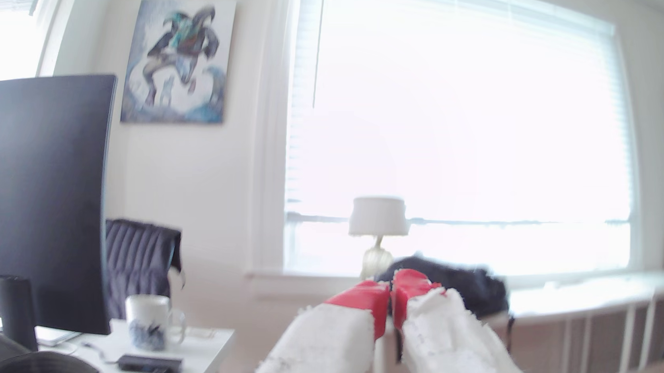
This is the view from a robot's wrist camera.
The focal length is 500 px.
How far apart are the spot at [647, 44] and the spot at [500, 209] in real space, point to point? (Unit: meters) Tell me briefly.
Roughly 1.47 metres in a straight line.
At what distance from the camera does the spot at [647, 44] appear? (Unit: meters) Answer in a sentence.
The camera is 2.16 metres from the spot at [647, 44].
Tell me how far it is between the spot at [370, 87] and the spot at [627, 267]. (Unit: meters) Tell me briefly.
Somewhere around 1.52 metres.
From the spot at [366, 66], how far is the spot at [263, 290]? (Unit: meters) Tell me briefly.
About 0.97 metres apart.
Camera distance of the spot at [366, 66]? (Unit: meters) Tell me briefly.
1.94 metres from the camera.
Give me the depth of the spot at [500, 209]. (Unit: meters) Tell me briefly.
1.94 metres, roughly.
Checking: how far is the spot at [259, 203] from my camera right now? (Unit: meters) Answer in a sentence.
I'd estimate 1.79 metres.
